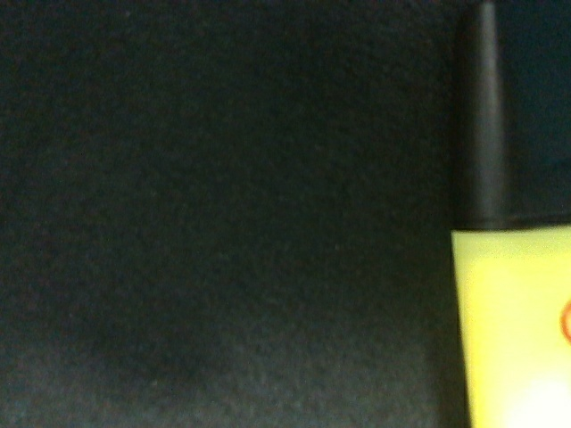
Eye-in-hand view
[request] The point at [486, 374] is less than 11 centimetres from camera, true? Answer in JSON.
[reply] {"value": true}
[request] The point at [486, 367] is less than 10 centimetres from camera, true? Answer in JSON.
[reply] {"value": true}
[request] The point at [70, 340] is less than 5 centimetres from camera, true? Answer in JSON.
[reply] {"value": false}
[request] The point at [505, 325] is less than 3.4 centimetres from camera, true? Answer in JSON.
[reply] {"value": false}
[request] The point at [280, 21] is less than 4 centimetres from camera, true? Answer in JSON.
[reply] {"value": false}
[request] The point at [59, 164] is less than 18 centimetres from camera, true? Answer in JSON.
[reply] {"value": true}
